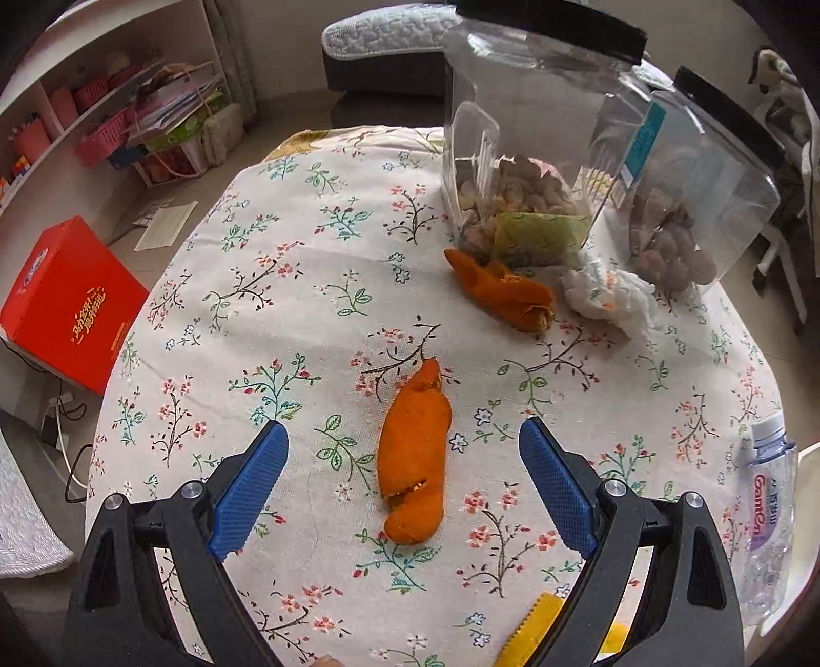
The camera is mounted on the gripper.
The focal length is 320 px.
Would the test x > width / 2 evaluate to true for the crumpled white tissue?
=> Yes.
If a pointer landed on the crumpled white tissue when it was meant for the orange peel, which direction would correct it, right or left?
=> Left.
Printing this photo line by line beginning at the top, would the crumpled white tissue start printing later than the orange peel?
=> No.
